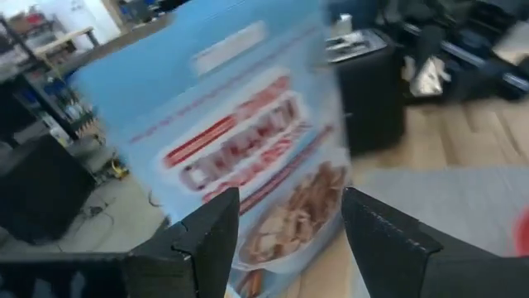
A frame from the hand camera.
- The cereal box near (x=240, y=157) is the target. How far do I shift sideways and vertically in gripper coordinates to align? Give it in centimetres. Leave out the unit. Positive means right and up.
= [-3.1, -2.2]
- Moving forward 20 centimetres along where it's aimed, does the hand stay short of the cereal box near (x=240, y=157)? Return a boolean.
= False
